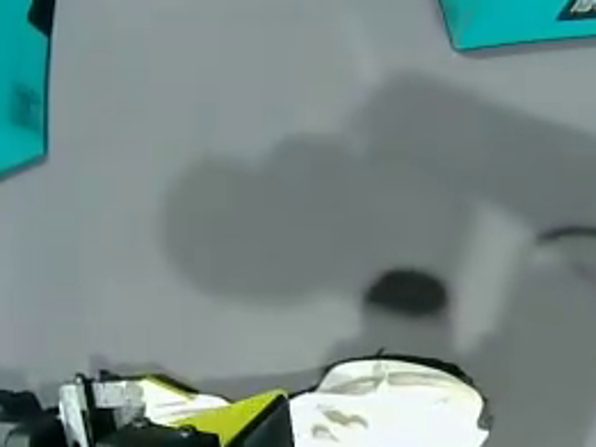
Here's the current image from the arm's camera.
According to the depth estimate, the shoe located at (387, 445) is 0.290 meters from the camera.
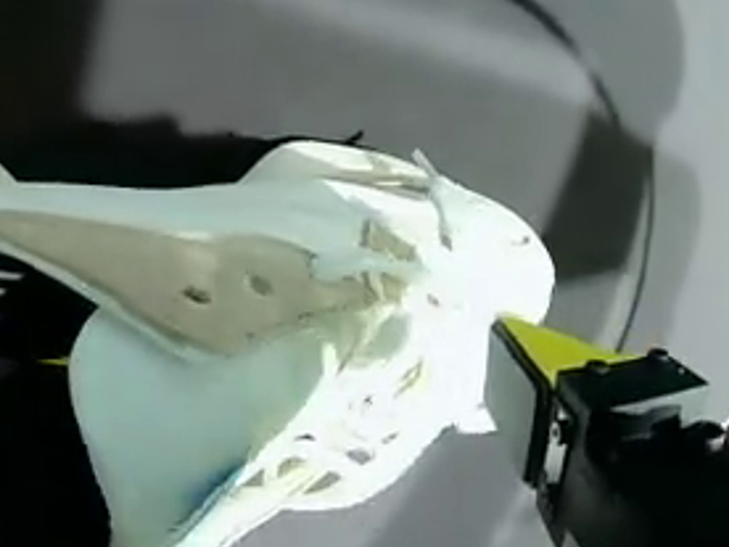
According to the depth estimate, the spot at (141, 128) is 0.171 meters from the camera.
